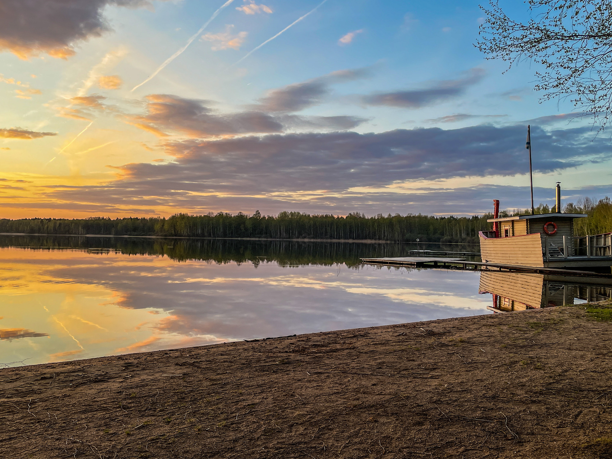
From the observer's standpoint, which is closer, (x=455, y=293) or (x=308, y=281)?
(x=455, y=293)

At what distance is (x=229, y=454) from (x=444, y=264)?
30.1m

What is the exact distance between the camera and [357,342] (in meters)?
7.04

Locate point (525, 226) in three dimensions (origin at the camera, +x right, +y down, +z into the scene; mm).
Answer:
(13654, -199, 26024)

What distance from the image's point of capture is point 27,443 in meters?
3.52

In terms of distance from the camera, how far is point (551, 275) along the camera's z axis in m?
23.0

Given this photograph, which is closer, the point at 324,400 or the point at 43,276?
the point at 324,400

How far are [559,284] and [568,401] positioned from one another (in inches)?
704

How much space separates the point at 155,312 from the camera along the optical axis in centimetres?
1335

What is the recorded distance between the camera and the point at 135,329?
1106 centimetres

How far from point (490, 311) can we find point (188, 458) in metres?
12.6

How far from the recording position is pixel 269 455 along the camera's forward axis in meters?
3.21

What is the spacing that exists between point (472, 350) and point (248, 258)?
36.0m

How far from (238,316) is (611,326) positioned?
362 inches

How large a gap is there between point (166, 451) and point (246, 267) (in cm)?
2768

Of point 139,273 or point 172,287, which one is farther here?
point 139,273

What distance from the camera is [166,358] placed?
6318mm

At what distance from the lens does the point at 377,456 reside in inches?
124

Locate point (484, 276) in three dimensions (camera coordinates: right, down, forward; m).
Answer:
(10.59, 2.78, 25.08)

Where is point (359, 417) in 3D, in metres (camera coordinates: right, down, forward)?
(0.48, 1.67, 3.85)

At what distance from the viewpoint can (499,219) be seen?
1128 inches

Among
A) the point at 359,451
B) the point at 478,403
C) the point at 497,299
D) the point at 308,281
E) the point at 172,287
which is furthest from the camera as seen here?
the point at 308,281

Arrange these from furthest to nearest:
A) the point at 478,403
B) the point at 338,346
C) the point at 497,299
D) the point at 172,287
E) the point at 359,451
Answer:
the point at 172,287 → the point at 497,299 → the point at 338,346 → the point at 478,403 → the point at 359,451
